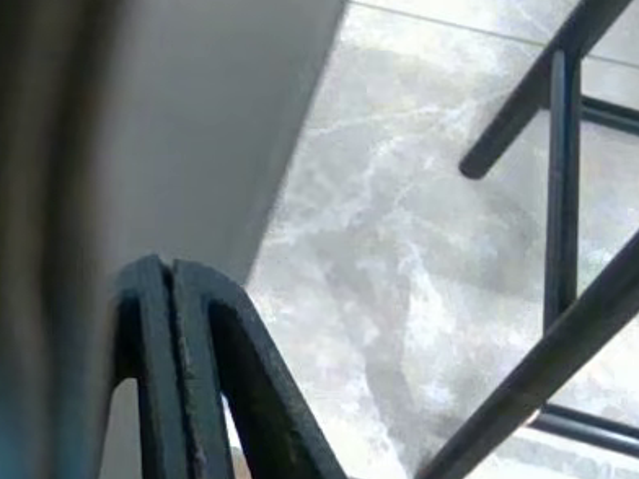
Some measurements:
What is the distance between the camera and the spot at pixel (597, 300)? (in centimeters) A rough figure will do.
74 cm.
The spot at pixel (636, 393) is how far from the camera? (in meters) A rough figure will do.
1.02 m.
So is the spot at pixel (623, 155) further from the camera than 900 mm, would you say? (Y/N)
Y.
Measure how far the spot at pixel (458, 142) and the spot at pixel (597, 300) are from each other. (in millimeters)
455 mm.
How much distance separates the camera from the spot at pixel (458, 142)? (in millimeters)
1173 mm.
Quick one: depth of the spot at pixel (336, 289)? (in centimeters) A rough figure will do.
101 cm.
